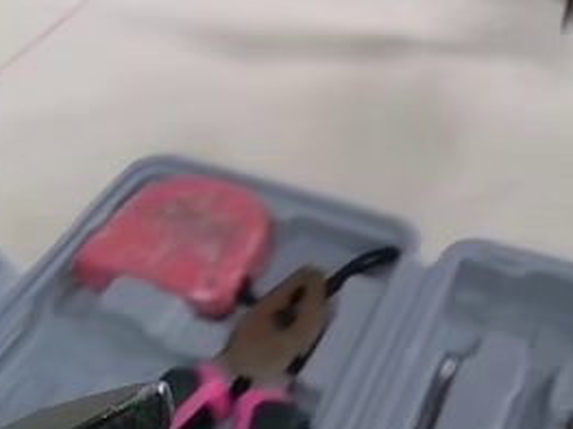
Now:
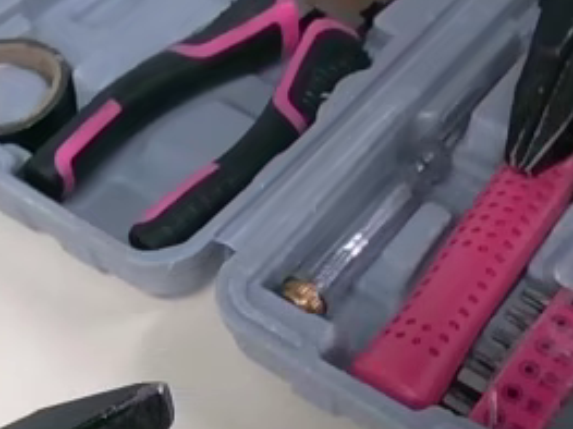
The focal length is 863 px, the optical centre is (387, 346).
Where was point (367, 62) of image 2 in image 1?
[305, 427]
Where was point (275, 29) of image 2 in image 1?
[208, 408]
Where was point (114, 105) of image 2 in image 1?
out of view
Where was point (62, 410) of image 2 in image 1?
on the gripper
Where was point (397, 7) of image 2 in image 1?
[318, 357]
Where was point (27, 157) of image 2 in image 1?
out of view
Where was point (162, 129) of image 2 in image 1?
out of view
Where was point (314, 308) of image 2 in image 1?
out of view
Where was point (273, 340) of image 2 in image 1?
out of view
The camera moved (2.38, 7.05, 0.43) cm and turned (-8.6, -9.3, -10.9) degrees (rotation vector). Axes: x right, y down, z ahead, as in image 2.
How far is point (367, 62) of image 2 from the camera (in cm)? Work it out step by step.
Same point in image 1: (305, 427)
Lens distortion: small
Without the rotation = (305, 427) rotated by (8.6, 9.3, 10.9) degrees = (443, 294)
Parallax in y = 294 − 62 = 232 px
Pixels from centre = 294 − 346 = -52 px
Depth = (focal length × move down − pixels from centre × move ahead) ÷ parallax = (863 × 7.05 − (-52) × 0.43) ÷ 232 = (6084.15 − (-22.36)) ÷ 232 = 6106.51 ÷ 232 = 26.3 cm
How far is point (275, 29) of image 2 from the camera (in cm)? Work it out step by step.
Same point in image 1: (208, 408)
Lens distortion: small
Without the rotation = (208, 408) rotated by (8.6, 9.3, 10.9) degrees = (354, 258)
Parallax in y = 258 − 29 = 229 px
Pixels from centre = 258 − 346 = -88 px
Depth = (focal length × move down − pixels from centre × move ahead) ÷ parallax = (863 × 7.05 − (-88) × 0.43) ÷ 229 = (6084.15 − (-37.84)) ÷ 229 = 6121.99 ÷ 229 = 26.7 cm
